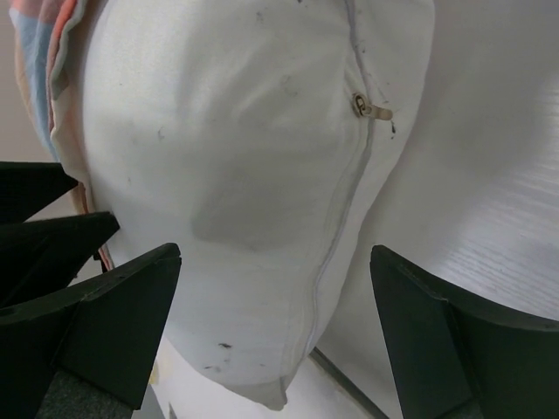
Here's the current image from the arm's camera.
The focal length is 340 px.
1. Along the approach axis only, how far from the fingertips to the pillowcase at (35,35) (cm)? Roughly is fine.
11 centimetres
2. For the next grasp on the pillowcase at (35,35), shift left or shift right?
left
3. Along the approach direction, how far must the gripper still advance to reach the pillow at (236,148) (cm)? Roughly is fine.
3 centimetres
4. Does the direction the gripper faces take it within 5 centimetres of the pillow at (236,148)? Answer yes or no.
yes
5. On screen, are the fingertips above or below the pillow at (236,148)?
below
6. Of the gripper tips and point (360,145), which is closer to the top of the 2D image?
point (360,145)
